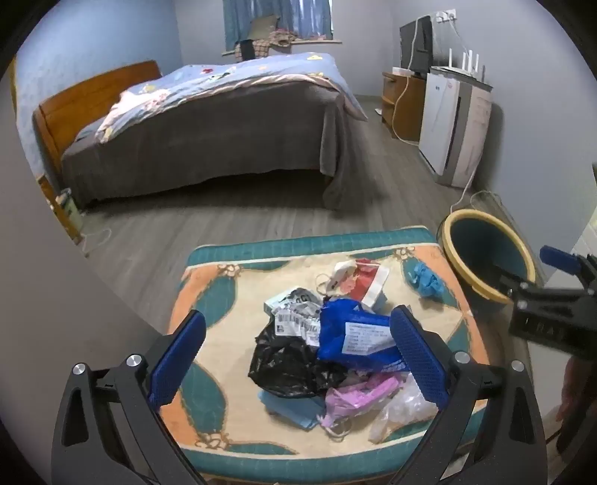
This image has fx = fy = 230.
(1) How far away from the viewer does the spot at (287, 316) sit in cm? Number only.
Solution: 26.7
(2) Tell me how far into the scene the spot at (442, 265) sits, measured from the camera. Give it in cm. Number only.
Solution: 37.5
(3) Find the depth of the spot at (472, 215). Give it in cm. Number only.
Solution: 43.9
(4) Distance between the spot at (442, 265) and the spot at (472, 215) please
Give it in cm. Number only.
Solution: 19.7
